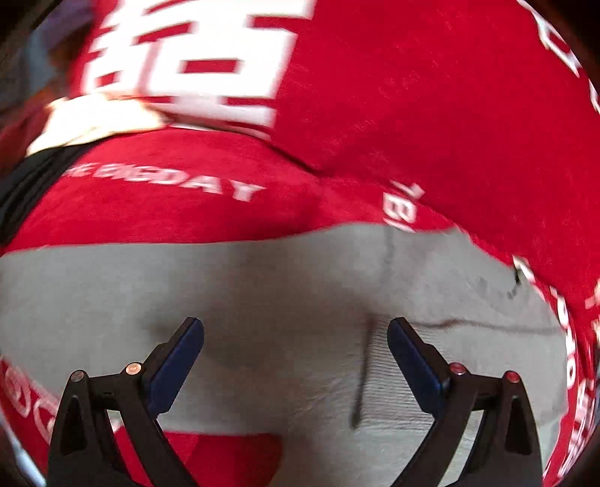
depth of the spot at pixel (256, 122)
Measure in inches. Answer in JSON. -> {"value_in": 8.3}
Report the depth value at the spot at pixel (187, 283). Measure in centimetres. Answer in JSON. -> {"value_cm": 15.2}
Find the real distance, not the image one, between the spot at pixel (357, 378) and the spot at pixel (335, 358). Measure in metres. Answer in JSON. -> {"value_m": 0.021}
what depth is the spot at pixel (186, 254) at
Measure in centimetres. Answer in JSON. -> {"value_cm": 16.5}
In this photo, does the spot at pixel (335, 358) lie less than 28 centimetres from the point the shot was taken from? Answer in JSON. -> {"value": true}
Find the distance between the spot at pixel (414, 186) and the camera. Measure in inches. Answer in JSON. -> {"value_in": 8.7}
